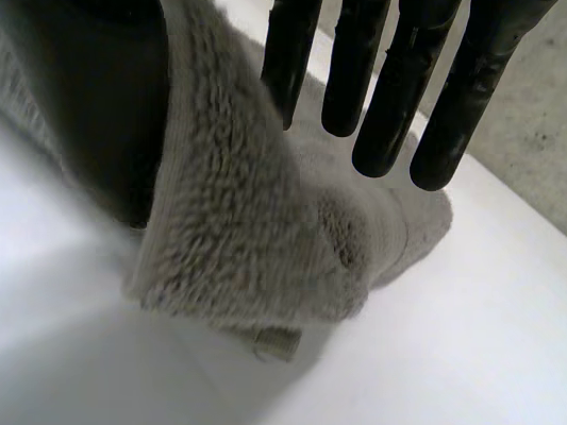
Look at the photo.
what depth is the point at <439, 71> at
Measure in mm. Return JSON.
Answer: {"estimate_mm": 582}
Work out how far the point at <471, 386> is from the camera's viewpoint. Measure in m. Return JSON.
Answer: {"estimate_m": 0.207}
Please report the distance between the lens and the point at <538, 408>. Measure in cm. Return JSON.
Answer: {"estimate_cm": 21.9}
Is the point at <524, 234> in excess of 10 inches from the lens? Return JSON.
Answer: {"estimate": true}
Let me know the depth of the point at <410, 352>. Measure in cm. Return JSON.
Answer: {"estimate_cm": 20.8}
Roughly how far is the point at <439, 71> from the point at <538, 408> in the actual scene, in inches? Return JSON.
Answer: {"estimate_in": 19.0}
